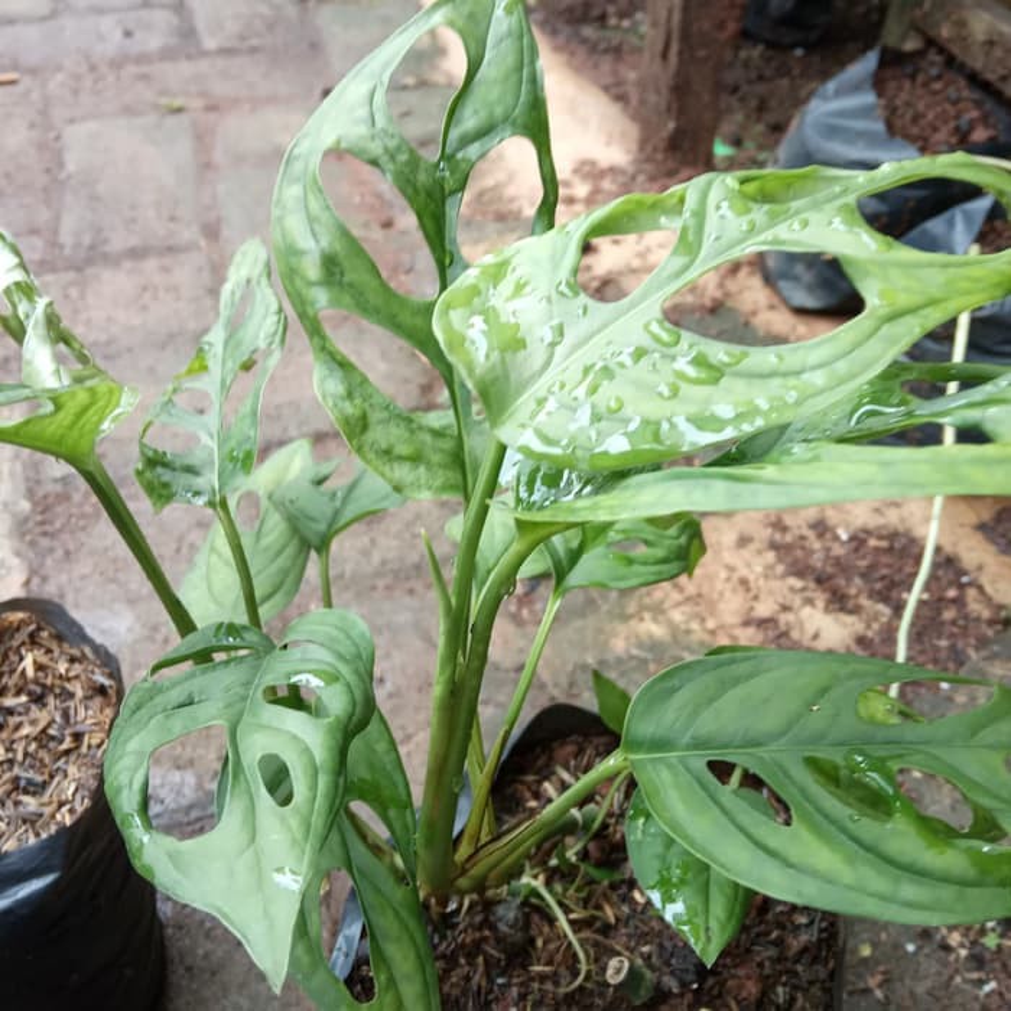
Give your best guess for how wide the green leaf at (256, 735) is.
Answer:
Something like 7 centimeters.
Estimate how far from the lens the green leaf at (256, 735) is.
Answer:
That's 39 centimeters.
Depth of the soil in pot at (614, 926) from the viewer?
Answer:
I'd say 49 centimeters.
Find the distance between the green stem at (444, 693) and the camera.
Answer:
About 43 centimeters.
